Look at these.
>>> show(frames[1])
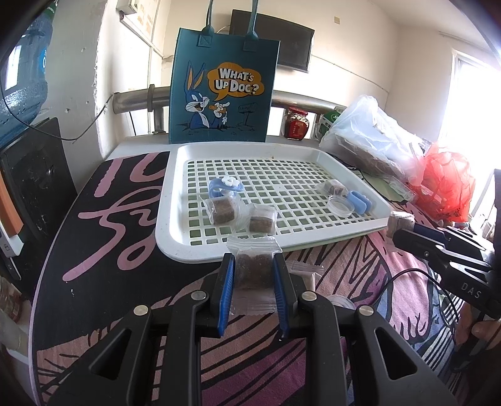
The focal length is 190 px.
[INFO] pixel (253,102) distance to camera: 43.3 cm
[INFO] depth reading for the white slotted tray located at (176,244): 14.3 cm
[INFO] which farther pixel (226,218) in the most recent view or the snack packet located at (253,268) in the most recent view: pixel (226,218) in the most recent view
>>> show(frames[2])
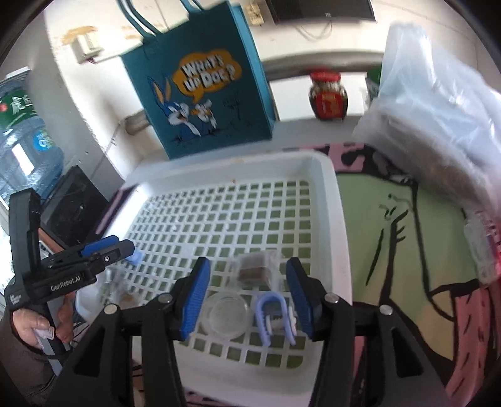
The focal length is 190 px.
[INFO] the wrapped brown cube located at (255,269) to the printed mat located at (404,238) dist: 15.1 cm
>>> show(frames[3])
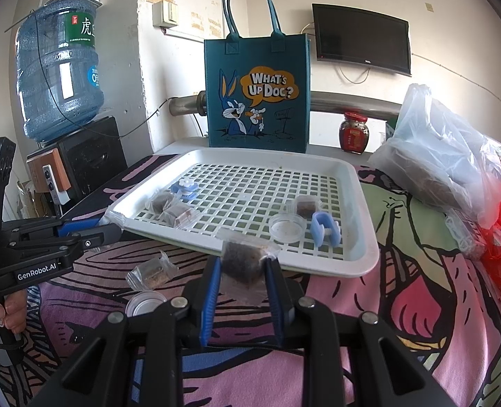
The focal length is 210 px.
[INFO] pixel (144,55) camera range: 42.3 cm
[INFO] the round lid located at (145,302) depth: 15.9 cm
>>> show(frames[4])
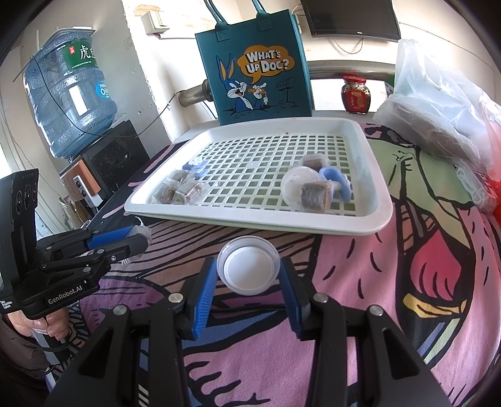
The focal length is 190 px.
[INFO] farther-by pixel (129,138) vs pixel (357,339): 41.2 cm
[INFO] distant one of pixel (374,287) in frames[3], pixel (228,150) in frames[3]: pixel (228,150) in frames[3]
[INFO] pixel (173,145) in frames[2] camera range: 40.1 cm
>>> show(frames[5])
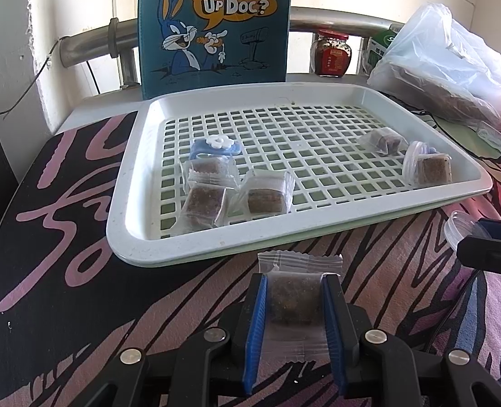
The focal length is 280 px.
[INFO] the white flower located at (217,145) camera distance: 21.5 cm
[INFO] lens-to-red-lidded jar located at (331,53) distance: 49.2 cm
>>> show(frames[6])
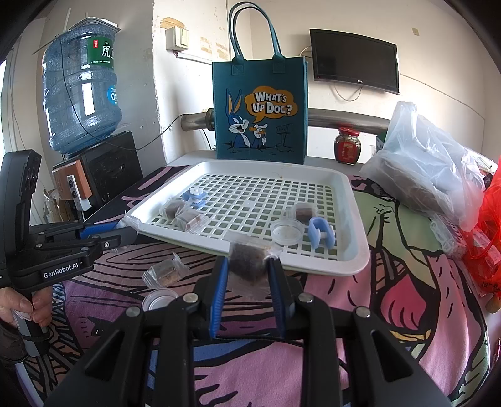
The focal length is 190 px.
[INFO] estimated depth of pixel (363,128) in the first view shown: 42.5 cm
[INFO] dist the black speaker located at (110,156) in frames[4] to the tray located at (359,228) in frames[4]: 56.8 cm
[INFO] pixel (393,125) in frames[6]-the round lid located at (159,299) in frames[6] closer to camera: the round lid located at (159,299) in frames[6]
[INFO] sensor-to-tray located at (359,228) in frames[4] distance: 11.8 cm
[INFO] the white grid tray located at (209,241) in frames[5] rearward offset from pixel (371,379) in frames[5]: 8.0 cm
